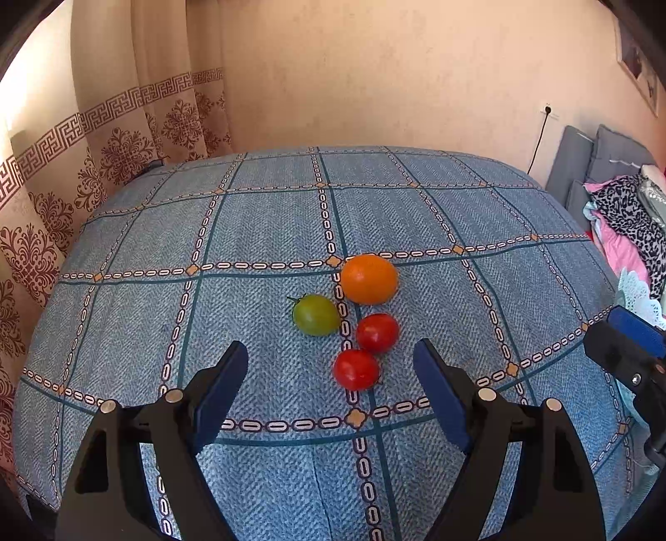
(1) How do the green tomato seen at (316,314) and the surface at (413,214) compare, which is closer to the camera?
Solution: The green tomato seen at (316,314)
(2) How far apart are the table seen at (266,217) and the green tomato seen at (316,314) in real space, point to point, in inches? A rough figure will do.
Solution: 5 inches
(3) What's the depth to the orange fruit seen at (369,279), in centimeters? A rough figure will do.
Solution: 17 centimeters
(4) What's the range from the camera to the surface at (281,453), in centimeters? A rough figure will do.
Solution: 12 centimeters
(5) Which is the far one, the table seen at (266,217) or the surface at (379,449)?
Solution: The table seen at (266,217)
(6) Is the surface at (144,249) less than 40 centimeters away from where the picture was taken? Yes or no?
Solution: Yes
